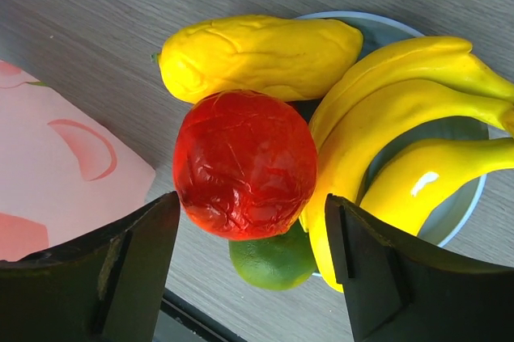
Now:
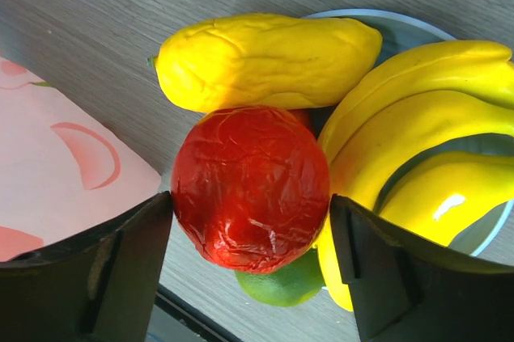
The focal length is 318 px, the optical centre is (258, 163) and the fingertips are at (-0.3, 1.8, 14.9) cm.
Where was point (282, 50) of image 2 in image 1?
[273, 46]
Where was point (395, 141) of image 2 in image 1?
[375, 124]
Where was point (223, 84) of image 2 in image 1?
[221, 77]
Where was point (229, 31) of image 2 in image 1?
[225, 30]
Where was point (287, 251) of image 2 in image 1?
[281, 217]
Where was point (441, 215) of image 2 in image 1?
[418, 191]
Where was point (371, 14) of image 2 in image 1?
[352, 16]
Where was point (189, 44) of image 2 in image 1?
[190, 41]
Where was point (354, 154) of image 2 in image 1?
[340, 138]
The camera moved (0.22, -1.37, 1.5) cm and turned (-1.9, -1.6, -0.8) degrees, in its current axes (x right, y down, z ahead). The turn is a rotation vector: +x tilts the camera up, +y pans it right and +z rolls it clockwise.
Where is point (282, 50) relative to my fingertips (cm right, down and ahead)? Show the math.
In image 1: (273, 46)
Lens distortion: small
With the camera's turn undone = (273, 46) rotated by (1.9, 1.6, 0.8) degrees = (284, 34)
Disparity in y = 34 − 50 = -16 px
Pixels from centre = 34 − 163 = -129 px
Depth = (focal length × move down − pixels from centre × move ahead) ÷ disparity = (318 × (-1.37) − (-129) × 1.5) ÷ (-16) = (-435.66 − (-193.5)) ÷ (-16) = -242.16 ÷ (-16) = 15.1 cm
Right of the camera = (x − centre x) × depth ÷ focal length = (282 − 258) × 15.1 ÷ 318 = 1.1 cm
Down from the camera = (y − centre y) × depth ÷ focal length = (50 − 163) × 15.1 ÷ 318 = -5.4 cm
Offset = (right, down, depth) − fingertips = (1.1, -5.4, 15.1) − (-0.3, 1.8, 14.9) = (1.4, -7.2, 0.2) cm
Would the fingertips close on that exact spot? no
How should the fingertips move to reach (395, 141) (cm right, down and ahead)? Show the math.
In image 1: (375, 124)
Lens distortion: small
With the camera's turn undone = (375, 124) rotated by (1.9, 1.6, 0.8) degrees = (386, 114)
Disparity in y = 114 − 141 = -27 px
Pixels from centre = 114 − 163 = -49 px
Depth = (focal length × move down − pixels from centre × move ahead) ÷ disparity = (318 × (-1.37) − (-49) × 1.5) ÷ (-27) = (-435.66 − (-73.5)) ÷ (-27) = -362.16 ÷ (-27) = 13.4 cm
Right of the camera = (x − centre x) × depth ÷ focal length = (395 − 258) × 13.4 ÷ 318 = 5.8 cm
Down from the camera = (y − centre y) × depth ÷ focal length = (141 − 163) × 13.4 ÷ 318 = -0.9 cm
Offset = (right, down, depth) − fingertips = (5.8, -0.9, 13.4) − (-0.3, 1.8, 14.9) = (6.1, -2.7, -1.5) cm
Would the fingertips close on that exact spot? no
